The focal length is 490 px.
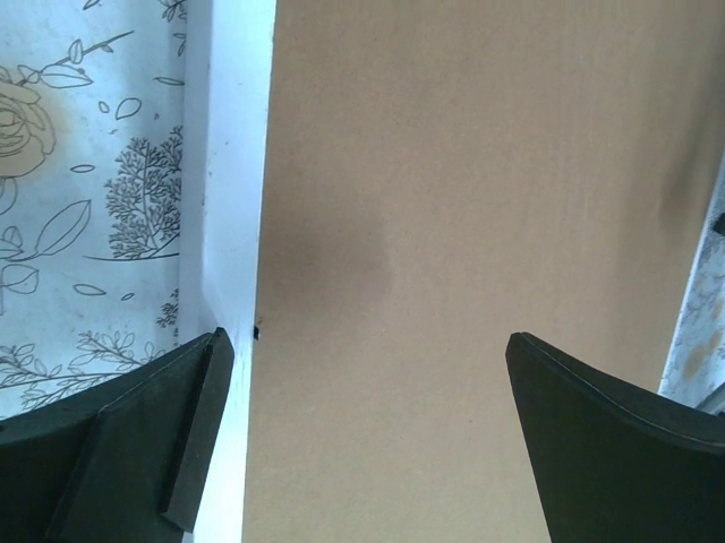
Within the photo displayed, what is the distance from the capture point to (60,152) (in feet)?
0.46

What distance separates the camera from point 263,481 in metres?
0.18

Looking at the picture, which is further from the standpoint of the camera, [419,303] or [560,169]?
[560,169]

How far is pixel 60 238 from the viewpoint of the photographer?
14.5cm

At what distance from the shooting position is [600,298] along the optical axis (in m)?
0.28

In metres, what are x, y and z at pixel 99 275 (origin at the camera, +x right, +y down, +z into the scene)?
(-0.082, 0.001, 0.153)

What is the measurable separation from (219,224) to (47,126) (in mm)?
53

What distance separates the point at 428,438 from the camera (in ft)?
0.74

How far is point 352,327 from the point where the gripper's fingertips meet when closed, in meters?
0.04

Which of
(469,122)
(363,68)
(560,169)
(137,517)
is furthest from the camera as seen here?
(560,169)

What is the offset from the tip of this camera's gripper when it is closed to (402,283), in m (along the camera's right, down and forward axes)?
(0.014, -0.016, 0.046)

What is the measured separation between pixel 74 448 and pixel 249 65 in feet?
0.35

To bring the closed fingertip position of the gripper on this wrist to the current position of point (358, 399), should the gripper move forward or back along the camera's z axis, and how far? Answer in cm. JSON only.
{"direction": "forward", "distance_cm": 4.8}

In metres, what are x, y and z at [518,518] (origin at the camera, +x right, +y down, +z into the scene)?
(0.095, 0.150, 0.290)

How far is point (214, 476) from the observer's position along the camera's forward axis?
166mm

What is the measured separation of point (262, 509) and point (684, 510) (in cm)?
15.8

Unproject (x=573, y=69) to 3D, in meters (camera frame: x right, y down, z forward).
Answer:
(0.096, -0.092, 0.217)

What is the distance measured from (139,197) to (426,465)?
171 millimetres

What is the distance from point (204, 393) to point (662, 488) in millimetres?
102

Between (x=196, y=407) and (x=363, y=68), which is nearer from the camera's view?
(x=196, y=407)

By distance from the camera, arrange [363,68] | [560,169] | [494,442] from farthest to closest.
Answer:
[494,442], [560,169], [363,68]

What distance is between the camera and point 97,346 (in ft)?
0.52

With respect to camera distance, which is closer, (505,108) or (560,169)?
(505,108)

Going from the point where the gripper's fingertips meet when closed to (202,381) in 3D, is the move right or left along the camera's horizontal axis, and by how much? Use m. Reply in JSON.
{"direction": "left", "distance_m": 0.043}

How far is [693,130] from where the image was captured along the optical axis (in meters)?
0.29

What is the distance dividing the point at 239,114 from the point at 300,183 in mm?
31

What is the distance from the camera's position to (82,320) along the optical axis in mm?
154
